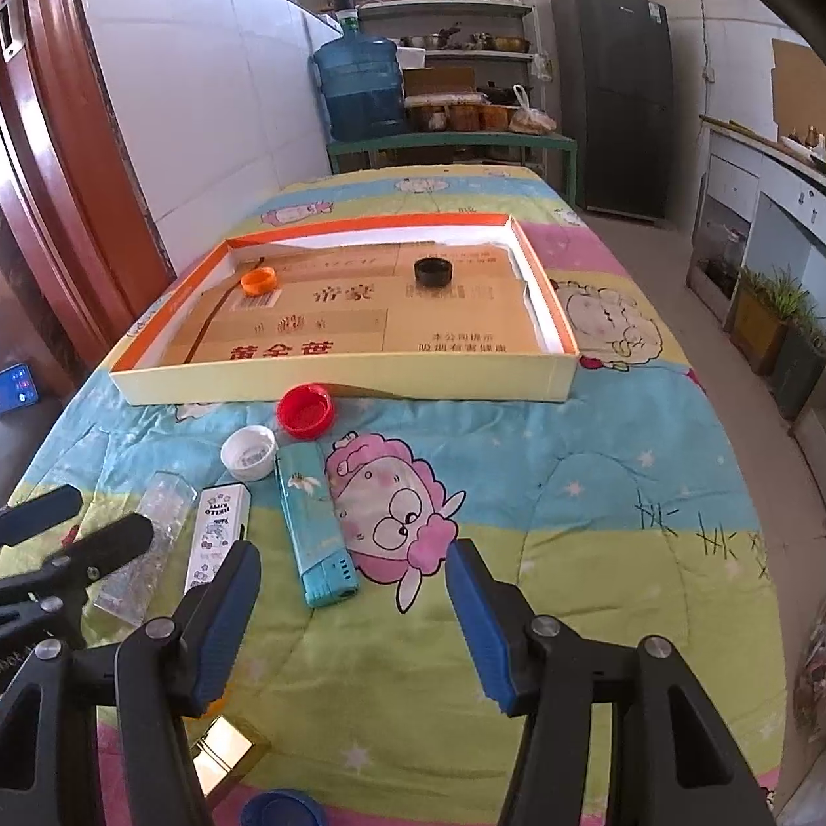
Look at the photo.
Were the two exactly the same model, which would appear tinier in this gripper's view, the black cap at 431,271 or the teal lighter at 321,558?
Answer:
The black cap.
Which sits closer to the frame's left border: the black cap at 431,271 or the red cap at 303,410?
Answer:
The red cap.
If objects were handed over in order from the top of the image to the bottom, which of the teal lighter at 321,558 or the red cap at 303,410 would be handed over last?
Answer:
The teal lighter.
